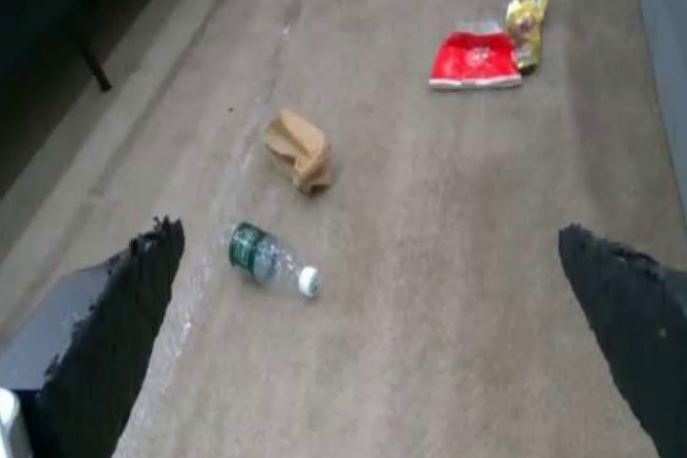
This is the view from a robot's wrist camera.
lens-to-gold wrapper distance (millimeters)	937
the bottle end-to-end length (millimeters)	155
